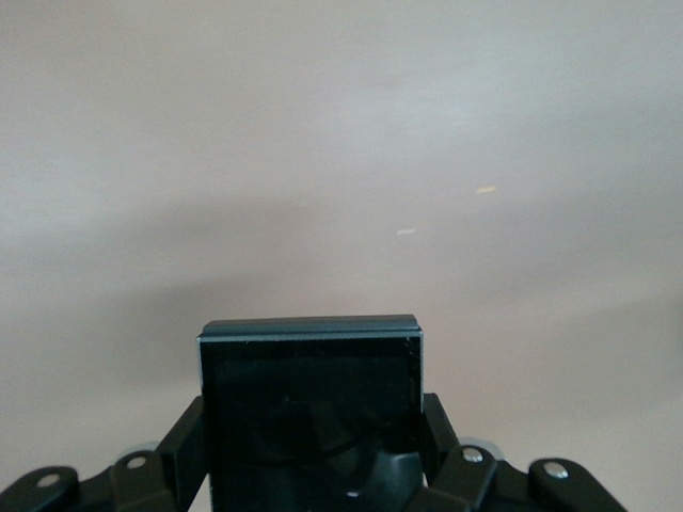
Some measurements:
The spot at (631, 149) has a depth from the camera of 15 inches.
The spot at (663, 56) has a depth from the camera of 14 inches.
The spot at (425, 436) has a depth from the camera of 5 inches.
